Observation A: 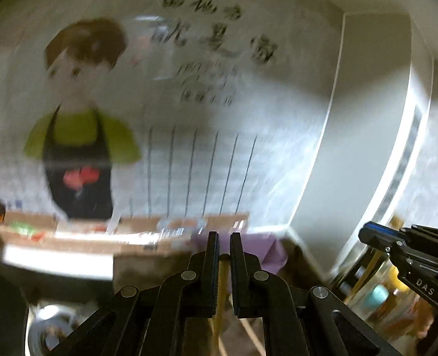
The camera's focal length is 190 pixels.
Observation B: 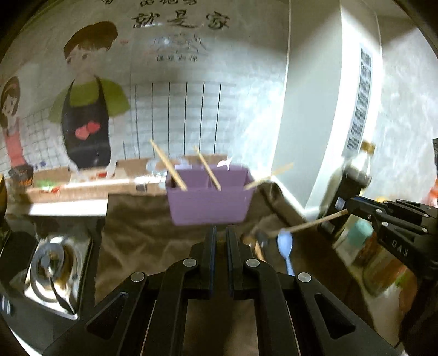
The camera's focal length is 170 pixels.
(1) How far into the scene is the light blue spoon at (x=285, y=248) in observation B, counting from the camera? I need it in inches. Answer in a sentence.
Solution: I'd estimate 12.9 inches.
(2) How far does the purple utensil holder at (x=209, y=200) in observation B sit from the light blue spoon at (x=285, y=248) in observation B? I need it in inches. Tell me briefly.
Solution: approx 7.7 inches
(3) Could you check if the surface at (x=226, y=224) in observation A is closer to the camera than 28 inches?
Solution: yes
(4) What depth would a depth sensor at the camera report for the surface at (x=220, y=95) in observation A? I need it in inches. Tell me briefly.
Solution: About 12.7 inches from the camera.
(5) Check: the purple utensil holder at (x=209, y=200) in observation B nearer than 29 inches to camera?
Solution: yes
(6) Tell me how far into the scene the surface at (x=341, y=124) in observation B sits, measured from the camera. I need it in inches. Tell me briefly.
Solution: Depth: 10.4 inches.
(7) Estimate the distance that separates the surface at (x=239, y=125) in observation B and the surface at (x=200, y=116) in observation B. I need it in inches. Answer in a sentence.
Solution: It comes to 4.3 inches.
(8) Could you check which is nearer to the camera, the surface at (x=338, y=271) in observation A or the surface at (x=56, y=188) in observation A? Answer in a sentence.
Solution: That's the surface at (x=56, y=188) in observation A.
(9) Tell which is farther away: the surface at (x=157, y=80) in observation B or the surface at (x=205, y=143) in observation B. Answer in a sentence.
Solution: The surface at (x=205, y=143) in observation B, it's more distant.
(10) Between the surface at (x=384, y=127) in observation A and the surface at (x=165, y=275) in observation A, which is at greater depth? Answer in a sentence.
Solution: The surface at (x=165, y=275) in observation A, it's more distant.
